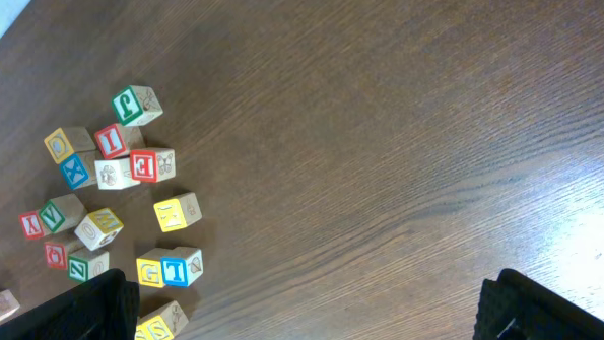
(1) Camera distance of pixel 314,327, in m?
Solution: 0.341 meters
(2) Work out how far pixel 599,212 is from the camera's viewpoint. [m]
Solution: 0.264 meters
(3) By what amount is pixel 143,64 deeper than pixel 346,61, in m?
Solution: 0.047 meters
(4) Guess how far pixel 261,242 is from the lens. [m]
Solution: 0.338 meters
(5) Less than 0.22 meters between the lens and pixel 30,285?
Solution: no
(6) How far away from the viewer does pixel 487,268 sit, in m?
Solution: 0.291 meters
(7) Measure pixel 314,327 to pixel 487,268, straight line. [m]
Solution: 0.175 meters
(8) For the log: distance between pixel 346,61 and pixel 599,212, in m?
Solution: 0.234 meters
